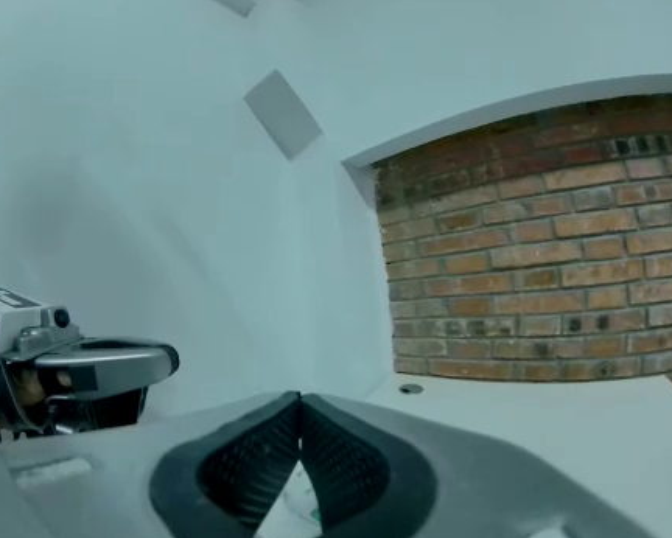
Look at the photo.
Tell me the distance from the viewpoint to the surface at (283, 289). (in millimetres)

616 mm

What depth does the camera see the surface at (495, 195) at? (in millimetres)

582 mm

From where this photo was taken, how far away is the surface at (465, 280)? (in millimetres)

634 mm

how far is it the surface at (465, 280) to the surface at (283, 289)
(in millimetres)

503 mm

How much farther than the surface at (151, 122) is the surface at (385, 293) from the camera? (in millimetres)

394 mm

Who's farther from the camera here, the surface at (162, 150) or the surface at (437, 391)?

the surface at (437, 391)

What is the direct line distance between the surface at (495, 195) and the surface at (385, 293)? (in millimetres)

428 mm

